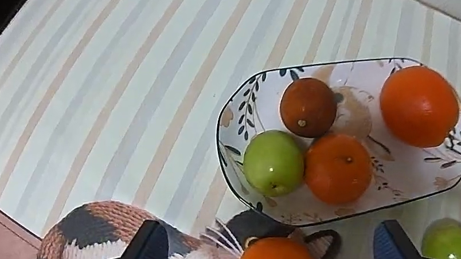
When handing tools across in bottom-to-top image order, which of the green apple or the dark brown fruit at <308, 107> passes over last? the dark brown fruit
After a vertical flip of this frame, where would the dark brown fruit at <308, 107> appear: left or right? right
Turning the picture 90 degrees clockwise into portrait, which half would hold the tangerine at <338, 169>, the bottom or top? bottom
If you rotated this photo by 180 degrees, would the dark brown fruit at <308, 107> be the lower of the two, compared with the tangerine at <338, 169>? yes
